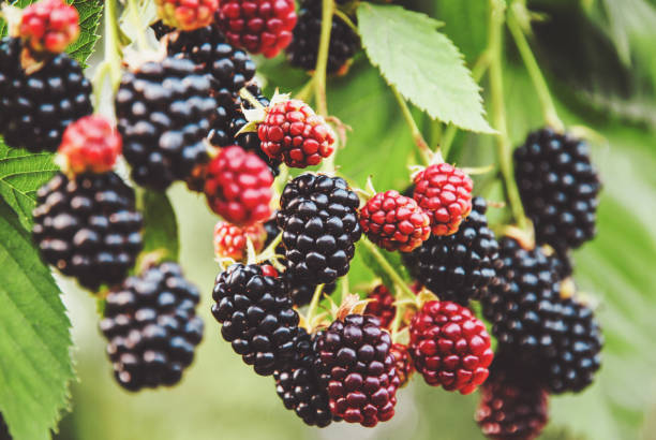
> I'd like to know which is nearer the camera: the ripe black blackberry at [164, 120] or the red berry at [450, 347].
The ripe black blackberry, I think.
> How much farther away does the stem at [413, 128] sit than pixel [29, 343]?
3.0 cm farther.
> Which lies at the greater depth: pixel [386, 217] or pixel [515, 291]?
pixel [515, 291]
> What distance is pixel [524, 257] from the camera at?
The camera is 25.3 cm from pixel [524, 257].
> What's the straight distance from the red berry at [450, 347] over to the ripe black blackberry at [164, 120]?
I get 9.4 cm.
